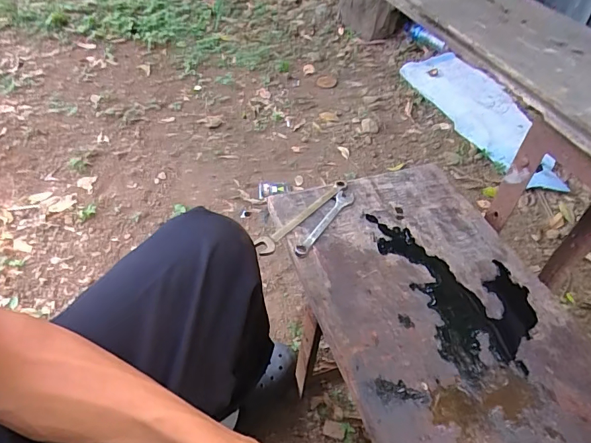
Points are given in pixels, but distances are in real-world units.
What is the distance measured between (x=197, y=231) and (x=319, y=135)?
1.11m

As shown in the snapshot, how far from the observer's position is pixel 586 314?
105.5 cm

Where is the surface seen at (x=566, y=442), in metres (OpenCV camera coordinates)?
(0.262, 0.215, 0.419)

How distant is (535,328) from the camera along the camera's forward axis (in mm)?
502

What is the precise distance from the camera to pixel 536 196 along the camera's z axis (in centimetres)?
129.4

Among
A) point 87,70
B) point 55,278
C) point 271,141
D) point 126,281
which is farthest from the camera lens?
point 87,70

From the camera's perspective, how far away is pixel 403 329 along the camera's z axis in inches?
19.51

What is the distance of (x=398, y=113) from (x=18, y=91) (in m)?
1.29

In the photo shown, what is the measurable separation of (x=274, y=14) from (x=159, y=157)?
3.143 feet

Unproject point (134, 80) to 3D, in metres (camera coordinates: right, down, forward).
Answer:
(-0.587, -0.513, 1.567)

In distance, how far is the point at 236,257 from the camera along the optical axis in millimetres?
442

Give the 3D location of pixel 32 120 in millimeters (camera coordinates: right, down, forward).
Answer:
(-792, -306, 1300)

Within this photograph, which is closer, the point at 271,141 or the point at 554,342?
the point at 554,342

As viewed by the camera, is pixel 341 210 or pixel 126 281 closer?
pixel 126 281

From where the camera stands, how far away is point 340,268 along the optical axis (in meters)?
0.55

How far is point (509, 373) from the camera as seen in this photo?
0.47 meters

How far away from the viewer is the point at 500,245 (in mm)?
583

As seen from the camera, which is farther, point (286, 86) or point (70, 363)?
point (286, 86)

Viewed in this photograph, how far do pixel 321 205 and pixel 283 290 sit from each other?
0.47m

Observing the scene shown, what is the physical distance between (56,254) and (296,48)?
1.35 metres

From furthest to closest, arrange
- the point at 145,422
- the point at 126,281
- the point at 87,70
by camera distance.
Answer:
the point at 87,70 → the point at 126,281 → the point at 145,422

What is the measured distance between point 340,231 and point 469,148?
1.02 metres

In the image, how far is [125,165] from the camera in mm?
1291
